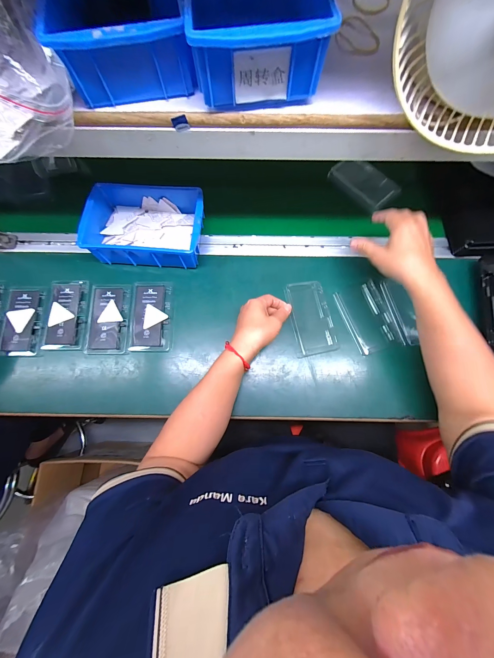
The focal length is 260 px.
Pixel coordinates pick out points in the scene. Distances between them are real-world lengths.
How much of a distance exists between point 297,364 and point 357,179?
0.390m

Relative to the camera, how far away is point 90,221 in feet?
1.470

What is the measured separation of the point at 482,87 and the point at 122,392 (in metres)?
0.576

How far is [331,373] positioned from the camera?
0.448 meters

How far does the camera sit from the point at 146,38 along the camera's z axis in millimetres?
228

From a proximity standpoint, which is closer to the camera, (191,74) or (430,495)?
(430,495)

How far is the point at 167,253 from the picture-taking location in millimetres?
443

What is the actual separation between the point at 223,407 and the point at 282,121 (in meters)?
0.373

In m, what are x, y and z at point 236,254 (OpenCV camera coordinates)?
(-0.020, -0.146, 0.502)

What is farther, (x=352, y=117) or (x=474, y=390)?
(x=474, y=390)

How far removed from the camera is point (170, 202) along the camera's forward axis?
48.3cm

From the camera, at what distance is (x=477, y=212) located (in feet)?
1.583

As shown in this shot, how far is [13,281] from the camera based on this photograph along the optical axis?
1.541 feet

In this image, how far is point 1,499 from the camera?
65.8 centimetres

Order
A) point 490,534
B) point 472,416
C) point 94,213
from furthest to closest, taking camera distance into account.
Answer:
point 94,213 > point 472,416 > point 490,534

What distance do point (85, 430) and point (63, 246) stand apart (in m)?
0.843

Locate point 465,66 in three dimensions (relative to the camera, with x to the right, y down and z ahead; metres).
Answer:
(0.188, -0.226, 0.221)

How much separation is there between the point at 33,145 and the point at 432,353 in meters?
0.553

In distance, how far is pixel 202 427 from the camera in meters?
0.368

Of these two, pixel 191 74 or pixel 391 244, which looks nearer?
pixel 191 74

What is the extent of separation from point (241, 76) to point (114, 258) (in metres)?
0.333

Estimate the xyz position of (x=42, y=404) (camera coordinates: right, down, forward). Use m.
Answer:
(-0.351, 0.130, 0.441)

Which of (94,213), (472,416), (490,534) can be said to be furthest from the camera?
(94,213)
